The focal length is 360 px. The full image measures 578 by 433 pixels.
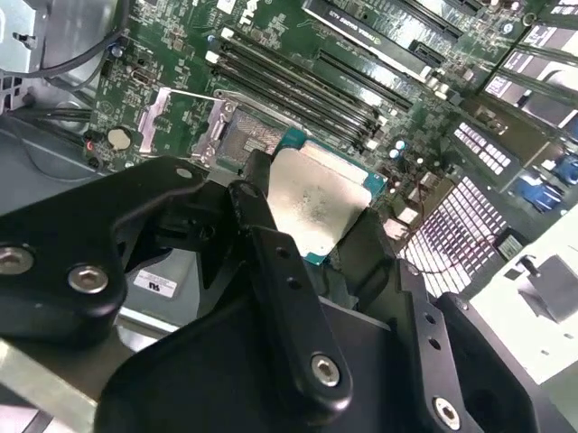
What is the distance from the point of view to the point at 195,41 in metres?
0.284

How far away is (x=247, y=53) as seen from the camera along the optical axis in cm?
28.5

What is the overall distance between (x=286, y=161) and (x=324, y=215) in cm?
2.8

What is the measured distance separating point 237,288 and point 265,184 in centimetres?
4.5

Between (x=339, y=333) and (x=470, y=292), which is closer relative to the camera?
(x=339, y=333)

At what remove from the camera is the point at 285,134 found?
13.2 centimetres

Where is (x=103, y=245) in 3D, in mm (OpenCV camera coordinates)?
(-36, 6, 69)

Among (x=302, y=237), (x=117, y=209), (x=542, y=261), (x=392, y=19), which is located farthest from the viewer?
(x=392, y=19)

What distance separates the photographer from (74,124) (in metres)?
0.340

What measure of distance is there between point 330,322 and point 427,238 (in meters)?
0.251

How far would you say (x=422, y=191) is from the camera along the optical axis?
33.0cm

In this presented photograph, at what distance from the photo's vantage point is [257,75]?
294mm

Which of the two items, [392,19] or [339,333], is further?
[392,19]

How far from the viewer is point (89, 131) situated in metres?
0.323

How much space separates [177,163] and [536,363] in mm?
602

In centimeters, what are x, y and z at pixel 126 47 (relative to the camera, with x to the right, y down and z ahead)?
(-13.1, -13.7, 28.8)

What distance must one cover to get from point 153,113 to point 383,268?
0.706ft

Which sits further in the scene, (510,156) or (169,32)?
(169,32)

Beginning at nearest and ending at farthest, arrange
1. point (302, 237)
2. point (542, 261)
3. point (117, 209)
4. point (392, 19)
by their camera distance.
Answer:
point (117, 209)
point (302, 237)
point (542, 261)
point (392, 19)

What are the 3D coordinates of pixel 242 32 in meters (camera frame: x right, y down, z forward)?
(-0.035, -0.144, 0.279)

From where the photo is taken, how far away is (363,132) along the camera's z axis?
31.3 cm

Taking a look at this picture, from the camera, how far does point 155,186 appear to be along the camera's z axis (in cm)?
9.3
